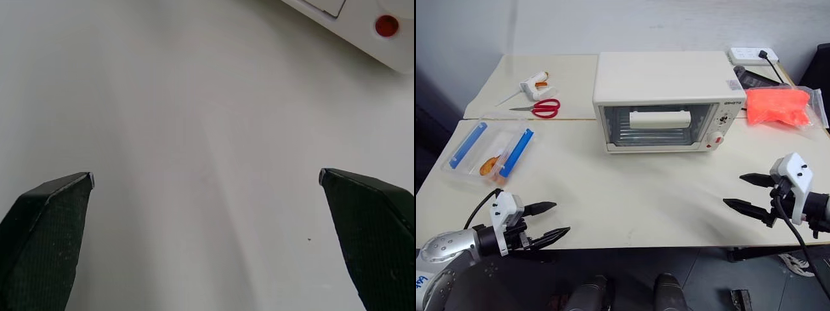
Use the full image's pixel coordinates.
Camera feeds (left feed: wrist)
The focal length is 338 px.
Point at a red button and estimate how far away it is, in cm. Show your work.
Location: (386, 25)
Edge pixels: (386, 15), (386, 36)
Span in pixels = 36 − 15 = 21 px
Actual span ≈ 1.1 cm
Distance from the camera = focal length × actual span / span in pixels = 338 × 1.1 / 21 = 17.7 cm
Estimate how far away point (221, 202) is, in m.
0.182
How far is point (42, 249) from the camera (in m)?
0.067
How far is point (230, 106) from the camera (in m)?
0.211
